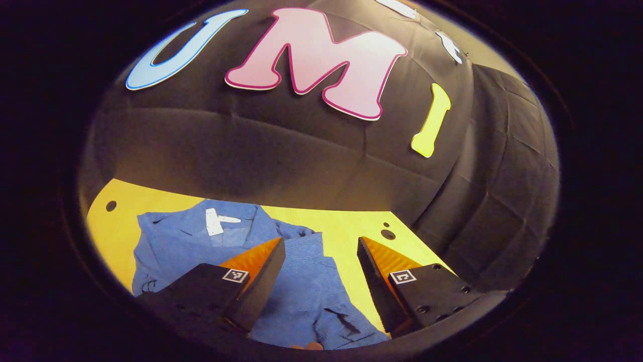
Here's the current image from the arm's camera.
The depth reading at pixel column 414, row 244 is 44.4 centimetres.
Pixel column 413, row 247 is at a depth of 42.3 centimetres.
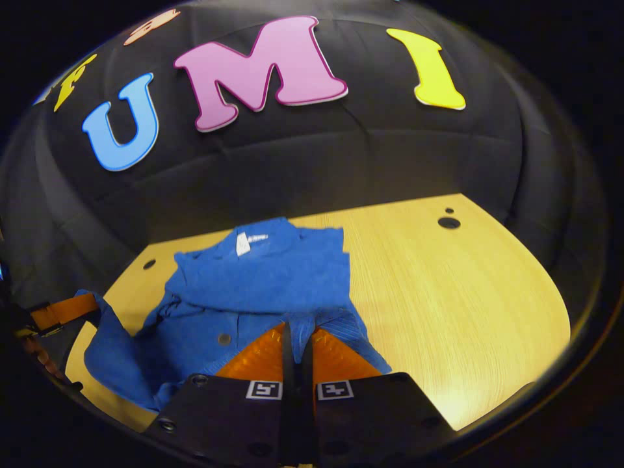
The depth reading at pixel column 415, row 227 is 43.7 centimetres.
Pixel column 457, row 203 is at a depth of 48.6 centimetres.
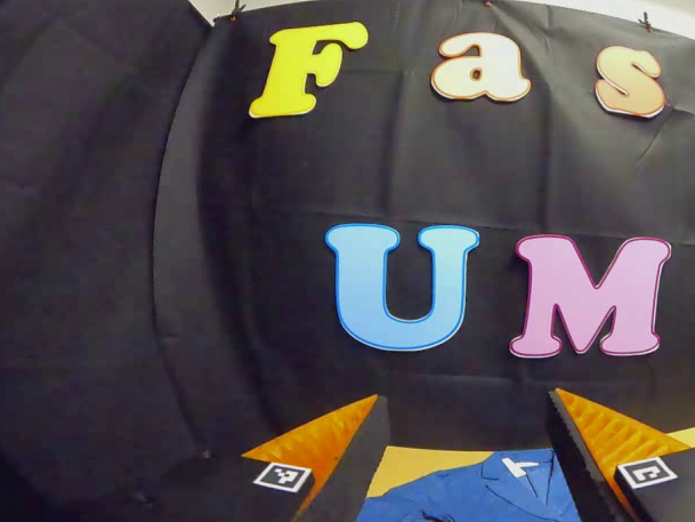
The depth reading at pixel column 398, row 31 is 74.1 centimetres.
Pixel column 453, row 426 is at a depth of 74.7 centimetres.
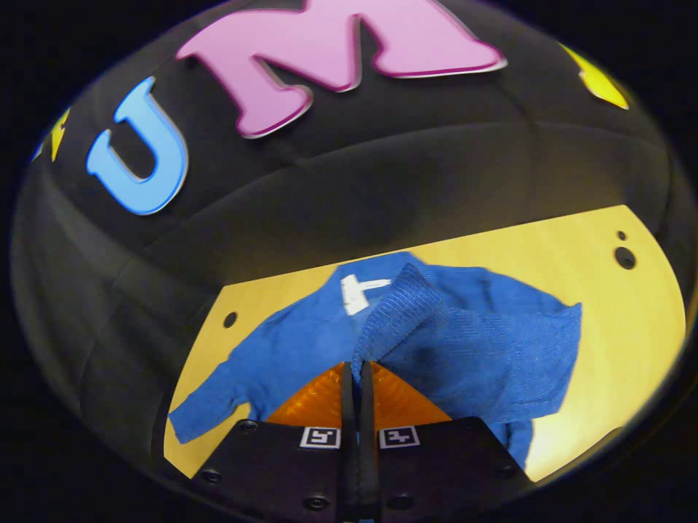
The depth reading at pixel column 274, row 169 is 31.9 centimetres.
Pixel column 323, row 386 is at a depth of 10.0 centimetres.
